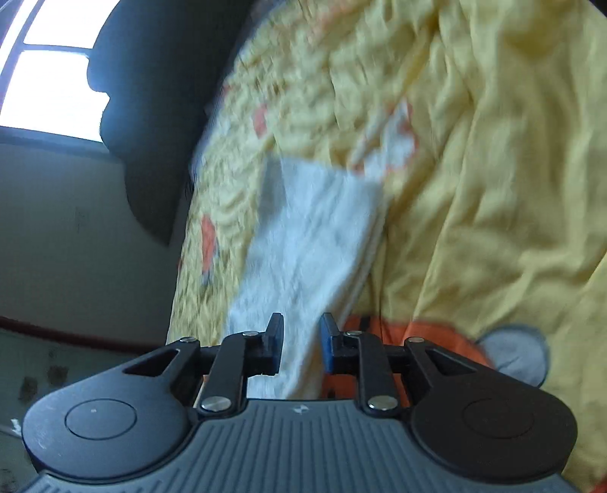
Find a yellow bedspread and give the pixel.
(493, 171)
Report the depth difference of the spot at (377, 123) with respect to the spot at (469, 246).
~0.070 m
